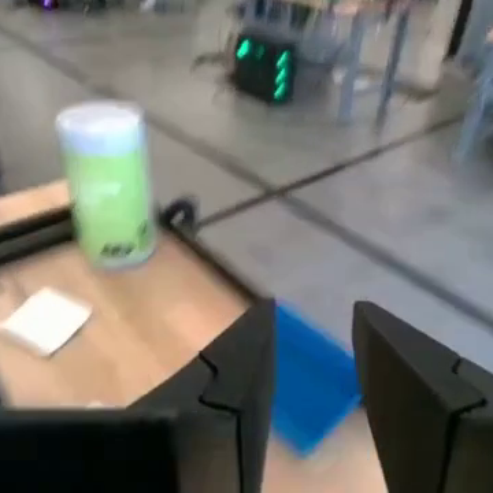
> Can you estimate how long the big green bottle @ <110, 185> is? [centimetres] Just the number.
22.7
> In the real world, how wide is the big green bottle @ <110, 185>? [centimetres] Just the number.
10.2
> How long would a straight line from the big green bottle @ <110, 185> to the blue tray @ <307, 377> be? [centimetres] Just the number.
34.1
